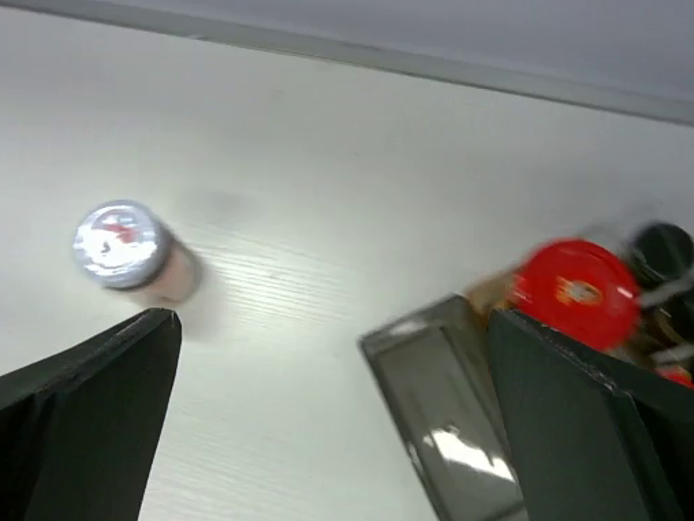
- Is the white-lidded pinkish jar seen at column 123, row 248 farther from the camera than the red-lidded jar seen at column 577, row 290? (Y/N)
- Y
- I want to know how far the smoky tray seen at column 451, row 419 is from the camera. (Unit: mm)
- approx. 410mm
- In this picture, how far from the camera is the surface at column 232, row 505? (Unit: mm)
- approx. 399mm
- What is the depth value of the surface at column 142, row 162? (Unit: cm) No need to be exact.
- approx. 48cm
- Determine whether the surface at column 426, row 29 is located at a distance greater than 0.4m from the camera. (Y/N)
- Y
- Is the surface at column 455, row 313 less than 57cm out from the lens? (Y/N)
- Y
